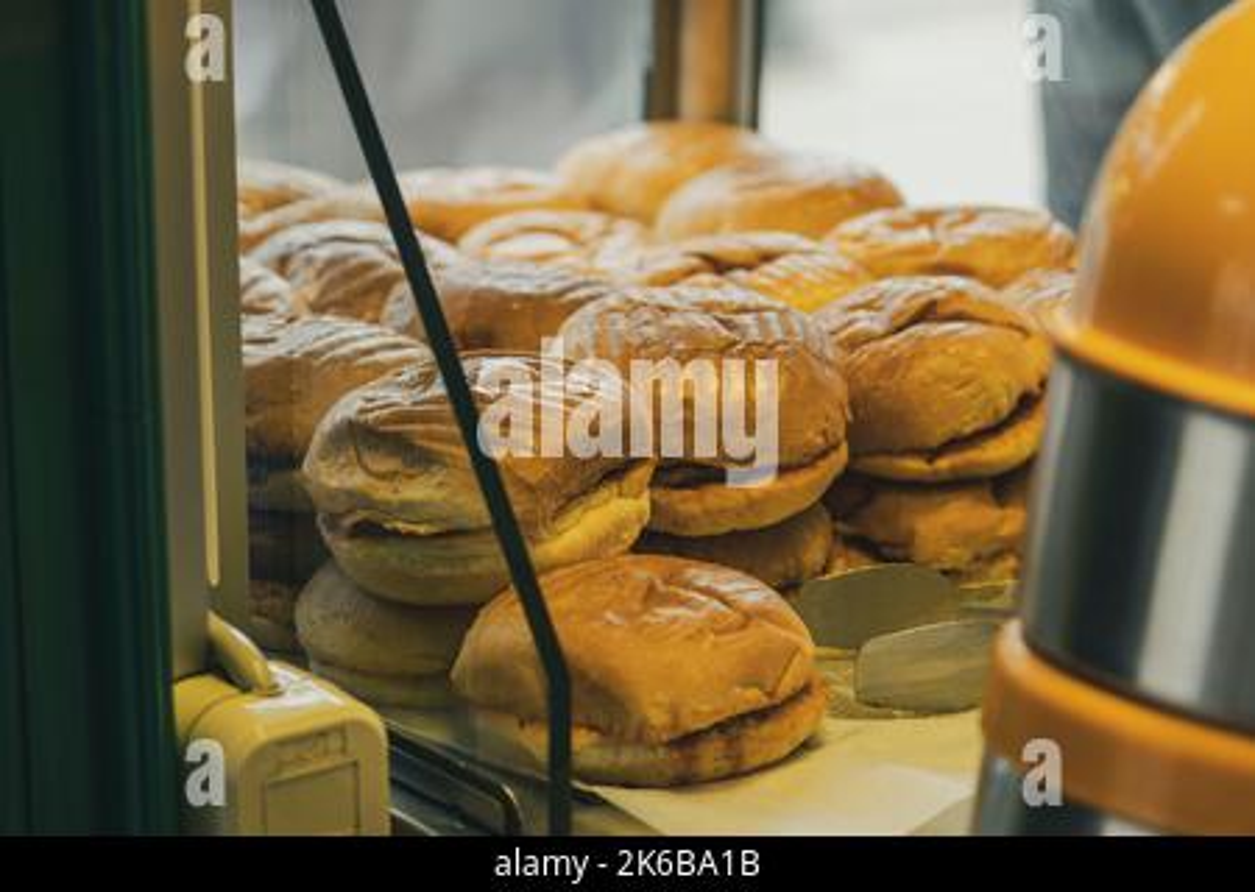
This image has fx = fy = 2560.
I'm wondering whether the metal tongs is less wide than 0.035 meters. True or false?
False
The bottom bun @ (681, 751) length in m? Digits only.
0.096
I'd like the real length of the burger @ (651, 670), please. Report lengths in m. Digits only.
0.107
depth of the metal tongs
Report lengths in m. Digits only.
0.819
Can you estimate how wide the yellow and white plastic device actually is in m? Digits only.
0.069
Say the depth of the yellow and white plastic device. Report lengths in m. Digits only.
0.703
